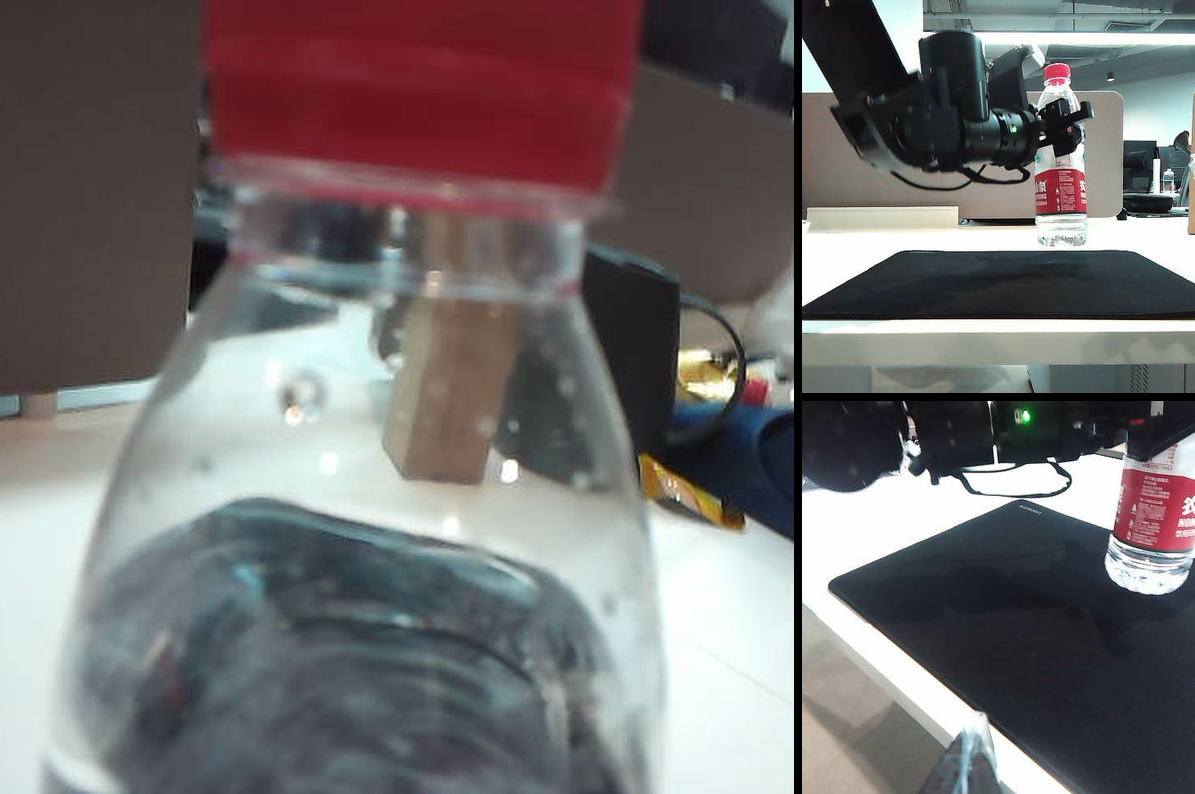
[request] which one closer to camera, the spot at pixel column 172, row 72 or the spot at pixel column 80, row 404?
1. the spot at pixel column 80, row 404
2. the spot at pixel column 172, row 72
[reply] 2.
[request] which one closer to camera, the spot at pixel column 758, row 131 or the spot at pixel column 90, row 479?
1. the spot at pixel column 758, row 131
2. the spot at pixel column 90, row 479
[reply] 2.
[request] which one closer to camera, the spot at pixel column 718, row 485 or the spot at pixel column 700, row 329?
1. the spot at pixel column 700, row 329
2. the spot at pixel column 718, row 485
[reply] 2.
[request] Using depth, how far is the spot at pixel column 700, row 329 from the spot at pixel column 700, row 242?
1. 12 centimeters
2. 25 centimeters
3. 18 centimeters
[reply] 1.
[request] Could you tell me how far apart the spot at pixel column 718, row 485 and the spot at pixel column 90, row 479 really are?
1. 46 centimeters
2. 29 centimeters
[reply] 1.
